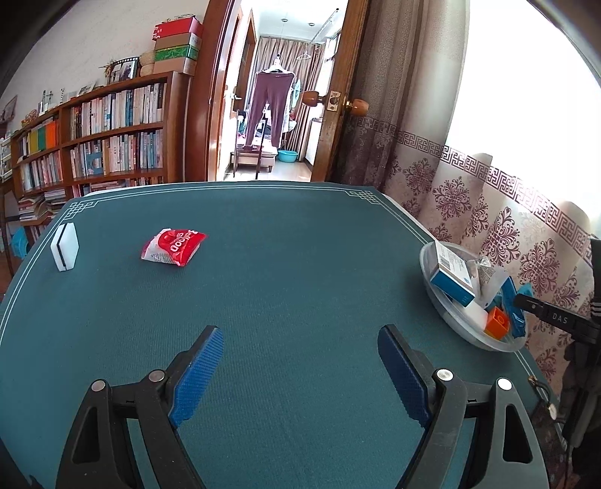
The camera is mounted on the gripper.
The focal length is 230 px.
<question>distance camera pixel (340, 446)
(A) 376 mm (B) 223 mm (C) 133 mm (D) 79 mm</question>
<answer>(C) 133 mm</answer>
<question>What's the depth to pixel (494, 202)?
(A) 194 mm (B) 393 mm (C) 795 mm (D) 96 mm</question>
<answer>(B) 393 mm</answer>
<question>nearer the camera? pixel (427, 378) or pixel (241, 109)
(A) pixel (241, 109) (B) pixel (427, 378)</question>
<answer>(B) pixel (427, 378)</answer>
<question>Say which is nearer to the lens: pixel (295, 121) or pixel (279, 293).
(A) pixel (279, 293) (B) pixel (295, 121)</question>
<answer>(A) pixel (279, 293)</answer>
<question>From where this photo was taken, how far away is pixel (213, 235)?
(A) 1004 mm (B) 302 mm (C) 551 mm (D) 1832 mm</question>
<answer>(B) 302 mm</answer>
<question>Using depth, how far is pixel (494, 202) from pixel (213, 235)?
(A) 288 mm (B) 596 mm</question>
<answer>(B) 596 mm</answer>
